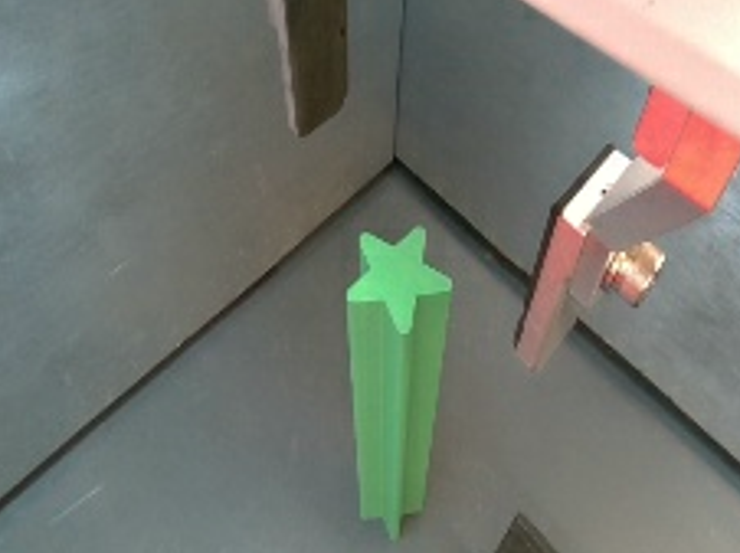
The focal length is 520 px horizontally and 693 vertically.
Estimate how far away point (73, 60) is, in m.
0.294
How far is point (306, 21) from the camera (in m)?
0.123
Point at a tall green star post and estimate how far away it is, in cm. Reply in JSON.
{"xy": [394, 387], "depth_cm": 18.3}
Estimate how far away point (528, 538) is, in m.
0.245
